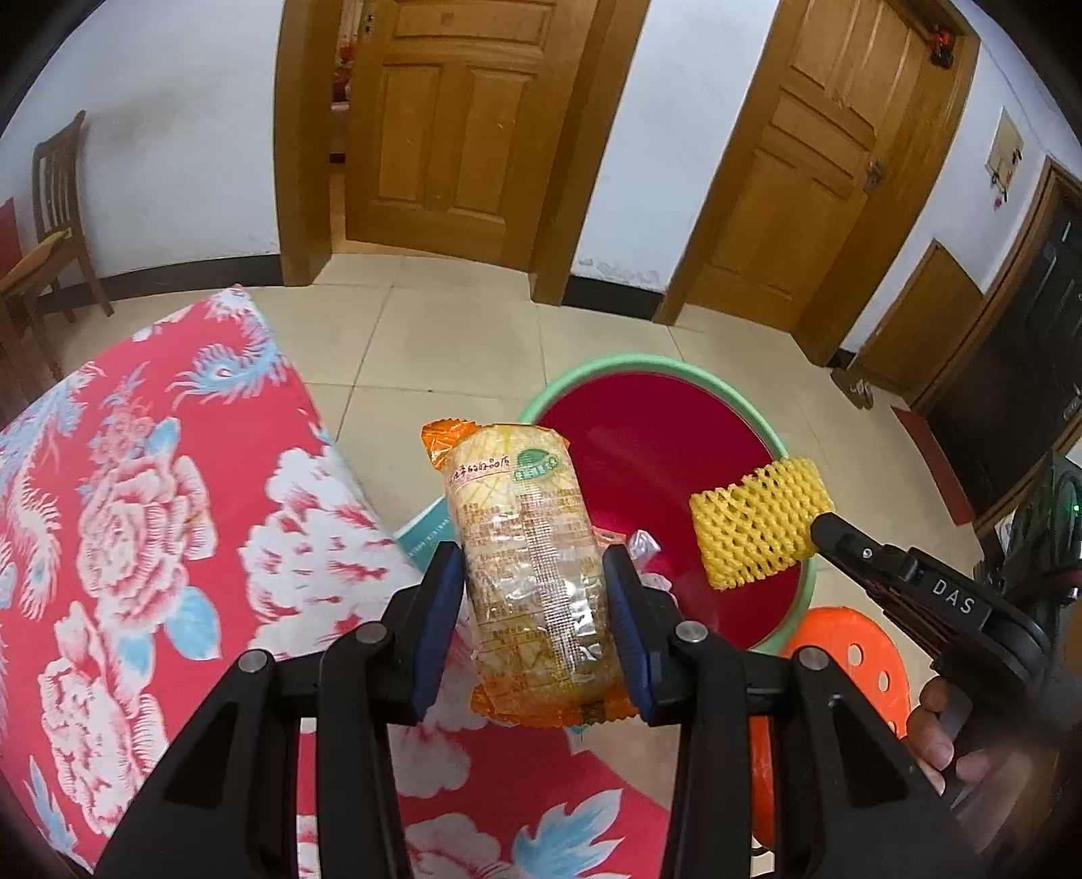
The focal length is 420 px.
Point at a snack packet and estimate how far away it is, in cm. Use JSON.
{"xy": [546, 663], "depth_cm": 9.7}
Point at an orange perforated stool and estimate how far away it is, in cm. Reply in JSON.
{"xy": [854, 642], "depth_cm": 30.6}
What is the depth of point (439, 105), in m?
1.005
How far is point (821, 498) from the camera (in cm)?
18.0
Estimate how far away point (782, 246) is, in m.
1.360
